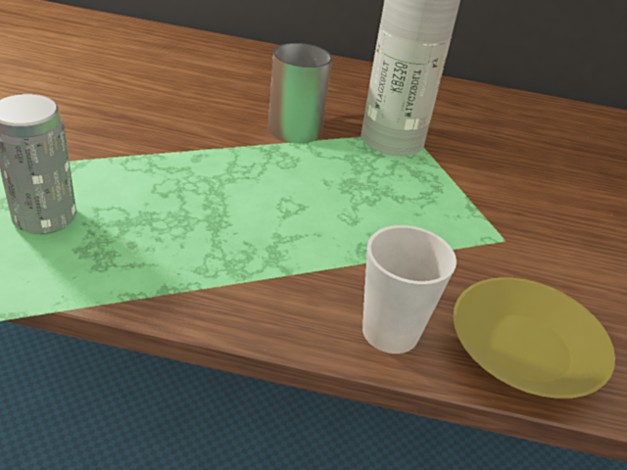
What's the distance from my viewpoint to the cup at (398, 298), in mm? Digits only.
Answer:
524
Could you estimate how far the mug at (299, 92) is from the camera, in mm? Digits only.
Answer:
800
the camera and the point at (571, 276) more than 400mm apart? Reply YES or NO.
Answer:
YES
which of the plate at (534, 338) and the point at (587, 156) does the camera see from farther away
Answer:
point at (587, 156)
